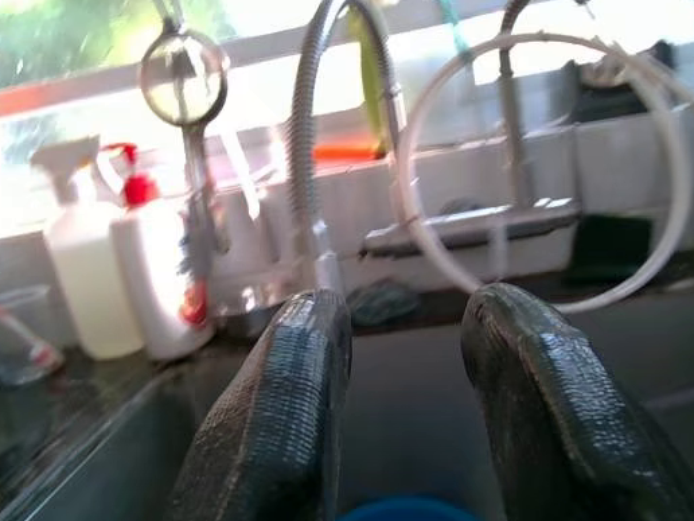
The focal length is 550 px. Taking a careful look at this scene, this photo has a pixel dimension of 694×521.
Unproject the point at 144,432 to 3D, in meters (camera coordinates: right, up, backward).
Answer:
(-0.155, -0.132, -0.413)

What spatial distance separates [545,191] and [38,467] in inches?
16.72

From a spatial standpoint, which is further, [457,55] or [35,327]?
[35,327]

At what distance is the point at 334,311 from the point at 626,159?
1.501ft

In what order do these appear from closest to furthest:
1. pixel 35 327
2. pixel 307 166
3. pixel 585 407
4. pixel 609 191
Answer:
1. pixel 585 407
2. pixel 307 166
3. pixel 609 191
4. pixel 35 327

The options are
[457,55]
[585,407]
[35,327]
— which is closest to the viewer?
[585,407]

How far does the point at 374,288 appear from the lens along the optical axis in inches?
18.83

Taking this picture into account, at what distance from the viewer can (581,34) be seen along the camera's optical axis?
390 mm

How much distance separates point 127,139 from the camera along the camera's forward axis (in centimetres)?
51.2

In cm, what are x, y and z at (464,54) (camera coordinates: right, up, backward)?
(9.2, 16.0, -41.6)

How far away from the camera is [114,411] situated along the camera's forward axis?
405 mm

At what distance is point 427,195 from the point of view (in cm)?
49.3

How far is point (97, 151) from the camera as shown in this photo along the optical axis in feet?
1.605

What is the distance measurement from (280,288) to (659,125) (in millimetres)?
365

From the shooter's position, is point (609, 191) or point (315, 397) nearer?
point (315, 397)

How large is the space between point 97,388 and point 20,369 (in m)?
0.102

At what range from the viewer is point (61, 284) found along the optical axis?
505 mm

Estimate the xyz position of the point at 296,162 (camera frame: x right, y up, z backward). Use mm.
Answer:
(-28, 54, -298)

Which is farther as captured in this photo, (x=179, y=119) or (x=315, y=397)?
(x=179, y=119)

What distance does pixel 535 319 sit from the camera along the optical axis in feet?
0.253

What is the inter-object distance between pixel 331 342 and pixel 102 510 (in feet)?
1.154

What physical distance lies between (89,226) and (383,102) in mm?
279

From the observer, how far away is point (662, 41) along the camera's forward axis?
1.497 ft
